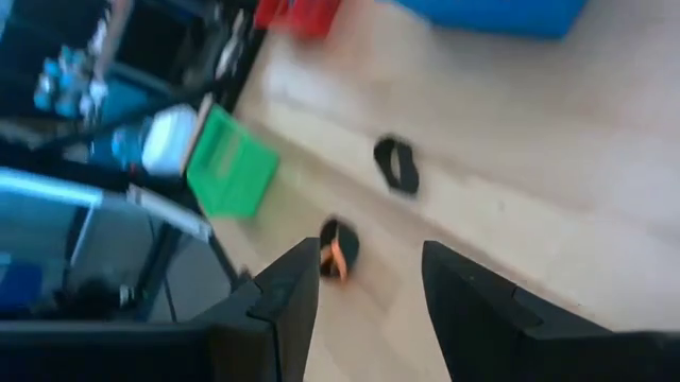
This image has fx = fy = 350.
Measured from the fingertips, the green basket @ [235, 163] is 32.1 centimetres away.
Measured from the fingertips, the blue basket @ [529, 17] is 17.9 centimetres away.
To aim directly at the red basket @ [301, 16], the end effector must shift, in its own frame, up.
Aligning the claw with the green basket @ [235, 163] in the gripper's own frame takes 13.3 centimetres left and 5.2 centimetres down.
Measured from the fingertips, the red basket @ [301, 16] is 36.9 centimetres away.
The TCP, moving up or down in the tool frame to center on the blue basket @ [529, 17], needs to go 8.2 centimetres up.
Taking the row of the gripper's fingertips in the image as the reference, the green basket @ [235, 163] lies above it.
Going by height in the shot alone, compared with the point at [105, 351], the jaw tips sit higher.
